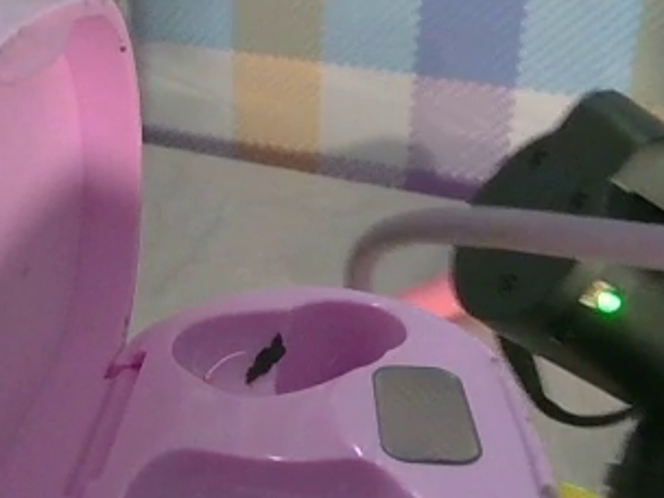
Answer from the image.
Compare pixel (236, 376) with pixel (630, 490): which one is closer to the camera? Pixel (236, 376) is in front.
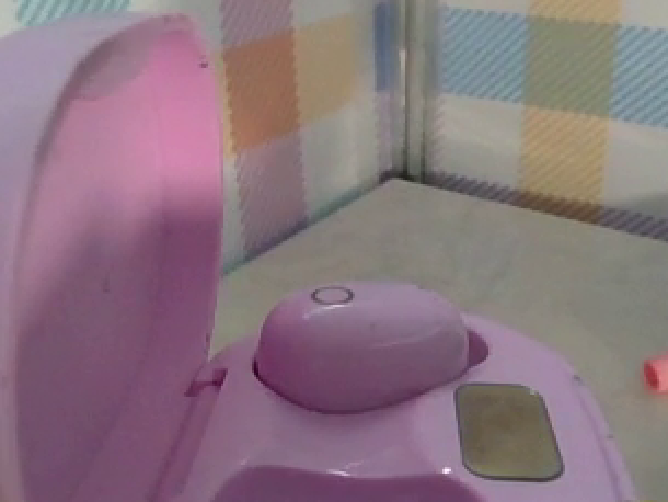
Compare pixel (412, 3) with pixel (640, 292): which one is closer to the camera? Pixel (640, 292) is in front.
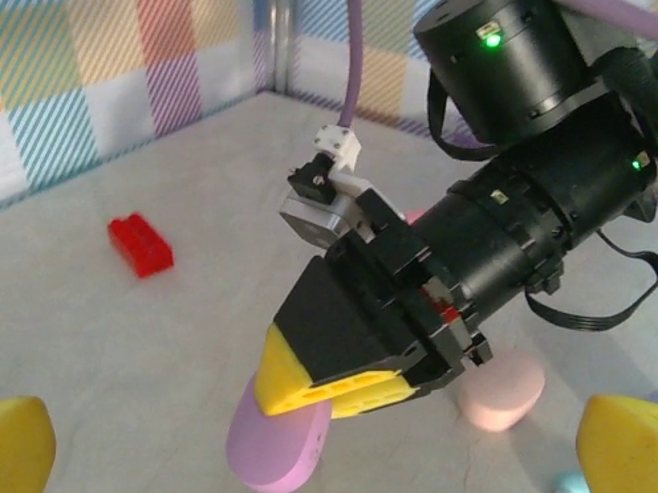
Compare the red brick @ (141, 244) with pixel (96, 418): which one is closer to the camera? Pixel (96, 418) is in front.
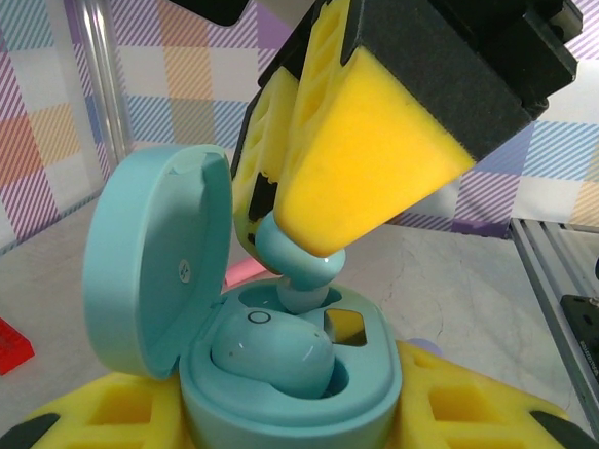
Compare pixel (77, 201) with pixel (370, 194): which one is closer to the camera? Pixel (370, 194) is in front.
